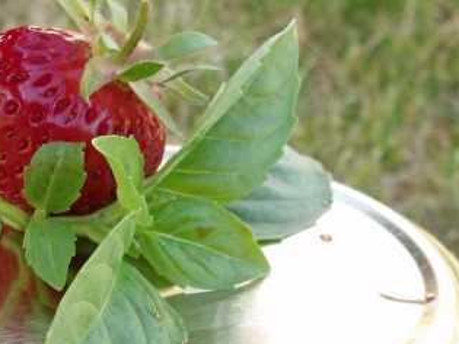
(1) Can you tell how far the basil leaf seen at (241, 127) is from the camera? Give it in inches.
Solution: ~9.7 inches
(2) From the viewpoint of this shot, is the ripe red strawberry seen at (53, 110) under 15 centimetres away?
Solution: nope
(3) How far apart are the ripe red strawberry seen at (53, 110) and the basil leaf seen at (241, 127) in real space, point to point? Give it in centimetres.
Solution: ~2.4 centimetres
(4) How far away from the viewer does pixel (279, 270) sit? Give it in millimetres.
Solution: ~266 millimetres
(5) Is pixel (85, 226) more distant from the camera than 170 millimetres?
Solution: yep
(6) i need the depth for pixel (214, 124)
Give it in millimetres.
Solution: ~245 millimetres
